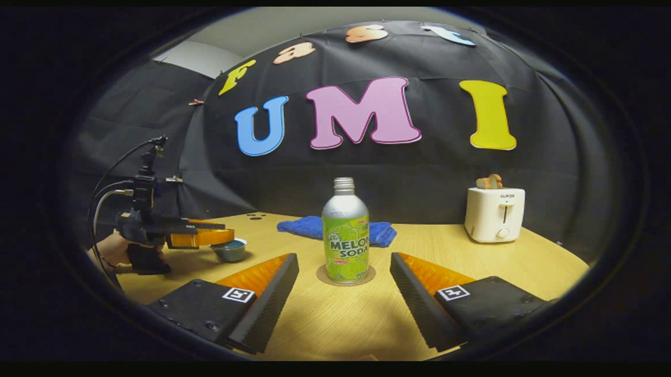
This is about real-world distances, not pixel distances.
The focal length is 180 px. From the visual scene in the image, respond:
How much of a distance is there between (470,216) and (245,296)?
52.4cm

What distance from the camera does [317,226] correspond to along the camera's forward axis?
0.49 metres

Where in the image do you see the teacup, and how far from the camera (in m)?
[229, 249], 0.279 m

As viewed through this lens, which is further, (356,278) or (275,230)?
(275,230)

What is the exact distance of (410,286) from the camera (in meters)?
0.09

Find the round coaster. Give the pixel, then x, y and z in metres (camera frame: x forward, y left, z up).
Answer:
(346, 284), at (0.235, -0.016, -0.169)

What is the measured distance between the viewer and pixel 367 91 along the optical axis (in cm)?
47.8

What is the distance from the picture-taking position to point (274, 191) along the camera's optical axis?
2.404ft

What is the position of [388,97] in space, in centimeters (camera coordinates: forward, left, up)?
(46.0, -16.4, 33.3)

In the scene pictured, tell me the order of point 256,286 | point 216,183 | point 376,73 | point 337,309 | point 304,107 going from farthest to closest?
point 216,183 > point 304,107 > point 376,73 > point 337,309 > point 256,286

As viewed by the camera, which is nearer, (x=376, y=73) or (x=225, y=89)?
(x=376, y=73)

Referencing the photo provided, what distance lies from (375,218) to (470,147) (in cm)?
43.7

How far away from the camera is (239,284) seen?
80mm

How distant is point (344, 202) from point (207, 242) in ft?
0.86

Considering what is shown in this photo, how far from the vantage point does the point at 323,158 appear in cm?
60.3

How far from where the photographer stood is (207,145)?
693mm

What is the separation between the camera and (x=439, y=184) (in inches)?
18.84

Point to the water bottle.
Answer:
(346,230)

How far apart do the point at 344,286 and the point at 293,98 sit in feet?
2.27

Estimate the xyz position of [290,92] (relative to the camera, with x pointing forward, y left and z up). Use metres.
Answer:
(0.576, 0.183, 0.435)

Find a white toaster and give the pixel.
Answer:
[495,213]
